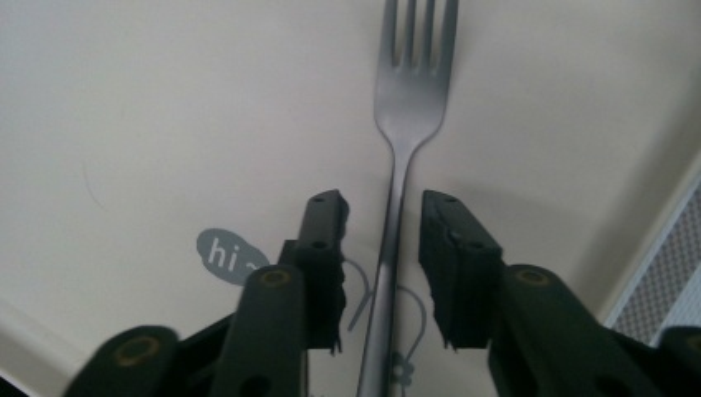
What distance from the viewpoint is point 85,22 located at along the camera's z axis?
14.6 cm

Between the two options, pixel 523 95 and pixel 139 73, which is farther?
pixel 139 73

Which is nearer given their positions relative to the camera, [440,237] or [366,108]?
[440,237]

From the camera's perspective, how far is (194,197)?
0.14m

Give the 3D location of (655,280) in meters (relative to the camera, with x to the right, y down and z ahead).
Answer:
(0.098, 0.026, 0.114)

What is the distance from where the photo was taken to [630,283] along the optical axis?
0.379 feet

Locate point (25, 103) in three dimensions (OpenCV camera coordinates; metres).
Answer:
(-0.139, -0.041, 0.153)

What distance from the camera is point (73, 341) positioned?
15.2 centimetres

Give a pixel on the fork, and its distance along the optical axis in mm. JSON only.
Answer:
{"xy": [397, 205], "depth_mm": 124}

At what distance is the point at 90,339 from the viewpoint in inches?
5.93

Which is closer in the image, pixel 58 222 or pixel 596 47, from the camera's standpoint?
pixel 596 47

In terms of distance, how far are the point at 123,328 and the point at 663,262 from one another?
200 millimetres

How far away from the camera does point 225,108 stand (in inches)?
5.37

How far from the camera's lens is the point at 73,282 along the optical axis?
0.496ft

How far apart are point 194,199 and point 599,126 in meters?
0.14

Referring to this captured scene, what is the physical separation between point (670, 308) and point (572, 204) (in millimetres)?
45

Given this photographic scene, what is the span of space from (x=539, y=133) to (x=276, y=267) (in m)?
0.10

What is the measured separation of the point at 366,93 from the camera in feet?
0.42
